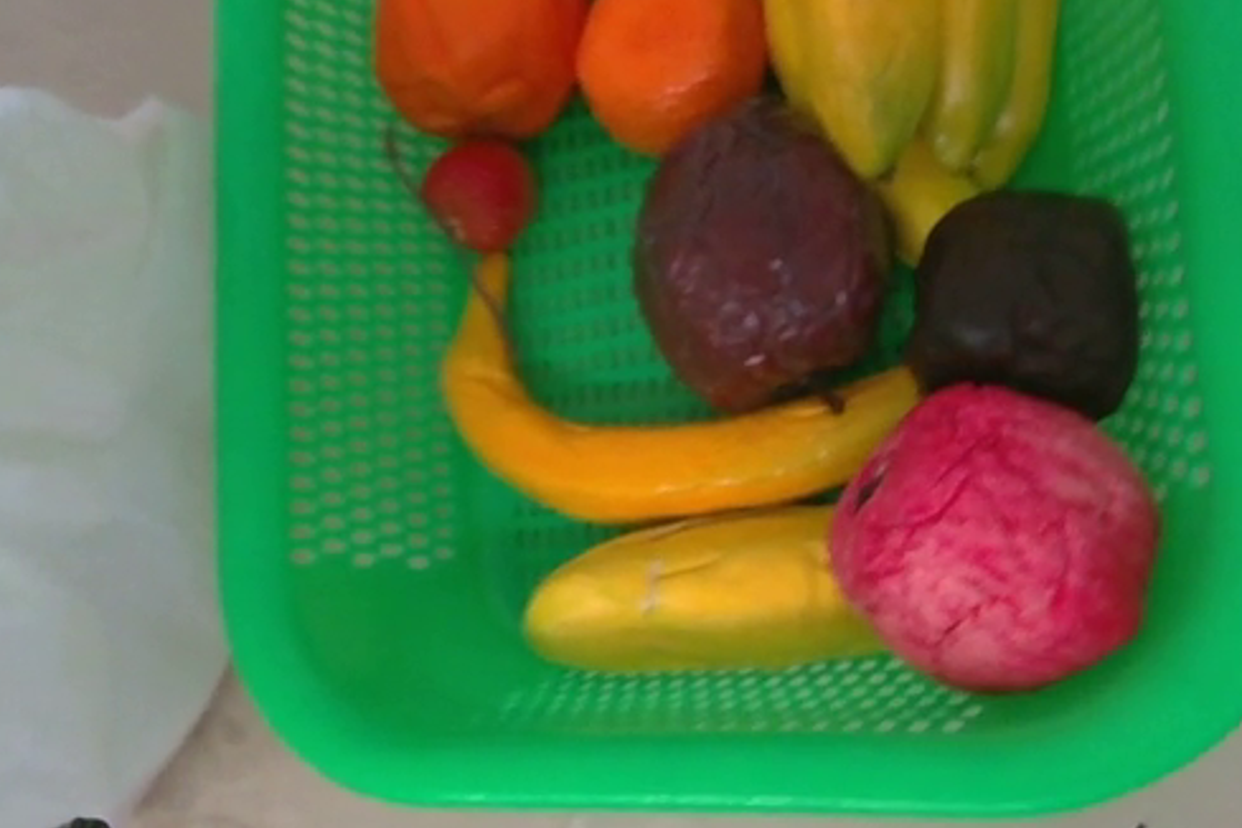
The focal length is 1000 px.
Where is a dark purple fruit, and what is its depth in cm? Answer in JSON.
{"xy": [1024, 280], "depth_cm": 22.6}
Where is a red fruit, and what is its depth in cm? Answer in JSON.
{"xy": [476, 186], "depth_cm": 31.2}
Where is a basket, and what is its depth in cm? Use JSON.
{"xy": [382, 567], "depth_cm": 30.5}
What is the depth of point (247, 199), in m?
0.28
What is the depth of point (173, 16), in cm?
44.4
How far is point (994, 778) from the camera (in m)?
0.20
